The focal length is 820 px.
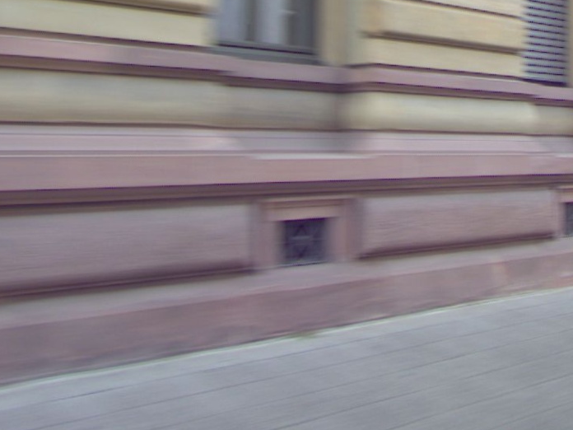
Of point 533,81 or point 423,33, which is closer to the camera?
point 423,33

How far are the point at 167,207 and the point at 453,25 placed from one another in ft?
9.76

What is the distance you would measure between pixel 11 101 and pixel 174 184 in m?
1.04

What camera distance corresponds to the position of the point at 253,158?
5.40m

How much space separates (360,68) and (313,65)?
366 millimetres

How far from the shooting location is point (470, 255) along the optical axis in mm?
6731

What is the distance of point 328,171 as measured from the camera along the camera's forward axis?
5.78m

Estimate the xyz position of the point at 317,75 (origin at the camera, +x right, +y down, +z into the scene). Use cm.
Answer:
(25, -104, 628)

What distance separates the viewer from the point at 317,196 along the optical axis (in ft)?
19.3

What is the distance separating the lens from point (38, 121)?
15.9 ft

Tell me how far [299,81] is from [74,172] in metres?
2.12

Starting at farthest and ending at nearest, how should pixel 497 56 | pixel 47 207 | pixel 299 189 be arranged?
1. pixel 497 56
2. pixel 299 189
3. pixel 47 207

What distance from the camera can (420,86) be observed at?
649 centimetres

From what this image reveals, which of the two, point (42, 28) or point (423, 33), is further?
point (423, 33)

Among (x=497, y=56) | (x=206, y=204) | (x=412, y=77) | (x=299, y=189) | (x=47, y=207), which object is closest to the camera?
(x=47, y=207)

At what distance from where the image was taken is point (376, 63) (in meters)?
6.14

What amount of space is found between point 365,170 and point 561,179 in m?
2.57

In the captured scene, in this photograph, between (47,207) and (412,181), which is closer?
(47,207)

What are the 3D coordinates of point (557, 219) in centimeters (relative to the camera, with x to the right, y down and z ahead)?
(255, 5, 745)

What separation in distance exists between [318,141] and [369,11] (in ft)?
3.47

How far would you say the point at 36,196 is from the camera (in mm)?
4779

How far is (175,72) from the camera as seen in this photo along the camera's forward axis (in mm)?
5279

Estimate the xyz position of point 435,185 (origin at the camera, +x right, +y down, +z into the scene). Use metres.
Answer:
(1.23, -0.23, 6.62)
